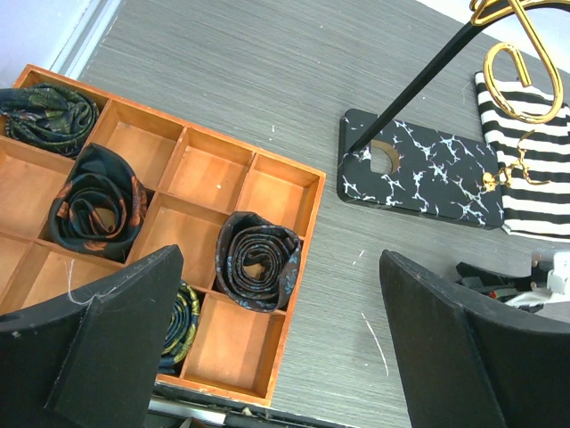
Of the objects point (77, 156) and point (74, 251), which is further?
point (77, 156)

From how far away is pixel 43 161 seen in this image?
363 mm

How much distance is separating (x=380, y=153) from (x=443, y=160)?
95 mm

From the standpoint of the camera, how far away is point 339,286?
1.425 feet

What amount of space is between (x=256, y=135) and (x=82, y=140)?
20.5cm

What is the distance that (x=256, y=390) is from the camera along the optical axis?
0.357 metres

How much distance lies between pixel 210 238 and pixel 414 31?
1.686 ft

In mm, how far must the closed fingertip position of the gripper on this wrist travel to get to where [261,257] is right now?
243

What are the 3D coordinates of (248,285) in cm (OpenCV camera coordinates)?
(-3.8, 7.3, 36.3)

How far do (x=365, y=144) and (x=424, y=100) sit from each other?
0.192 metres

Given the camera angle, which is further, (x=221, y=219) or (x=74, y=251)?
(x=221, y=219)

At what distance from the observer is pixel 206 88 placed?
0.467 metres

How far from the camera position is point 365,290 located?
442mm

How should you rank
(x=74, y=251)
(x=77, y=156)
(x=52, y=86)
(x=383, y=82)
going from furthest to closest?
1. (x=383, y=82)
2. (x=52, y=86)
3. (x=77, y=156)
4. (x=74, y=251)

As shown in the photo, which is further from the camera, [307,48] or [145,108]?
[307,48]

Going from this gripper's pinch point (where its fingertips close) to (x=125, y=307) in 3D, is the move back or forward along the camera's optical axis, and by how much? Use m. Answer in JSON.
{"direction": "back", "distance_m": 0.053}

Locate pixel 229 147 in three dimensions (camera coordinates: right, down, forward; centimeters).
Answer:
(-6.6, -8.0, 41.1)

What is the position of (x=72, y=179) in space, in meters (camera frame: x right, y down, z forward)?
(-0.202, -0.034, 0.328)

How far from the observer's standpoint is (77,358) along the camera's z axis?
0.245 feet

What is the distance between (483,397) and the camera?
73 mm

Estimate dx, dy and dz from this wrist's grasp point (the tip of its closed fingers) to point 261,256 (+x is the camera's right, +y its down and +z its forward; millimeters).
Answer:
(-24, 28, 238)

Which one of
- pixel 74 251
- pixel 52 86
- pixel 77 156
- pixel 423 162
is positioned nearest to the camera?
pixel 74 251

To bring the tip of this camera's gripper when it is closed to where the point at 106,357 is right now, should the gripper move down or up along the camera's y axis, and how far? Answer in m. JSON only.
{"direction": "down", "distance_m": 0.019}

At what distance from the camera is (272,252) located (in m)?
0.383

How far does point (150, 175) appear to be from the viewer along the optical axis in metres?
0.410

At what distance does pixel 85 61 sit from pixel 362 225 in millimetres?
414

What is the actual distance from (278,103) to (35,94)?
0.928 feet
